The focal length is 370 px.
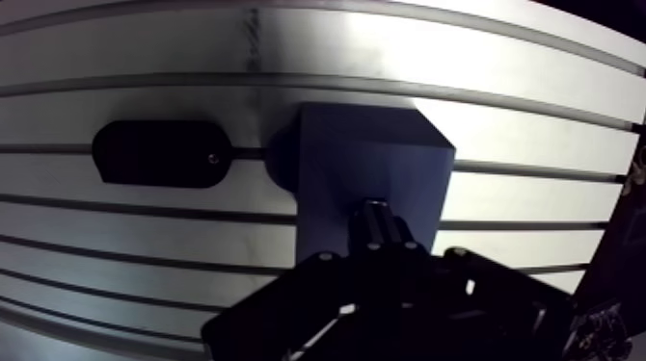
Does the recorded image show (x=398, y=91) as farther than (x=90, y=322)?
No

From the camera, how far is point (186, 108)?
22.6 centimetres

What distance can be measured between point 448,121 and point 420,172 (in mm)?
80

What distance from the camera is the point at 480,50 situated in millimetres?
213

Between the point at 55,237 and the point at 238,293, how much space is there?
0.179 m

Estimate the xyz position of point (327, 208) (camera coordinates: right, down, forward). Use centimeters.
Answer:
(0.2, 1.4, 18.0)

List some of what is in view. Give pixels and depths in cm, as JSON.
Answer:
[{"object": "black oval holder", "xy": [158, 154], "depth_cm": 22.3}, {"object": "blue block", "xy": [370, 159], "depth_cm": 17.0}, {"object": "slotted table", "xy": [499, 59], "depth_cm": 21.6}]

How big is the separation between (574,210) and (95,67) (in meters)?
0.394

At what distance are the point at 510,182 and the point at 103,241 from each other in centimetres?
33.2

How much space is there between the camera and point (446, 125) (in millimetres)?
236

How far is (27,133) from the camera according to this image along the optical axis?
0.224m

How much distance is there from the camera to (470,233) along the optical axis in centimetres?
27.8

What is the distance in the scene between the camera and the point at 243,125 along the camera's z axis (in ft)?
0.762

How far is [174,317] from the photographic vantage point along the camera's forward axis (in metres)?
0.311

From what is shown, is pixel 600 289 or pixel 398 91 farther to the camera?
pixel 600 289

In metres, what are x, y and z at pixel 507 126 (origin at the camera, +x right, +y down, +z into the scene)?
(0.131, -0.038, 0.237)

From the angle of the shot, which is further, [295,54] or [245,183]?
[245,183]

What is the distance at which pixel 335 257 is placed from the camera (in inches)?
5.14
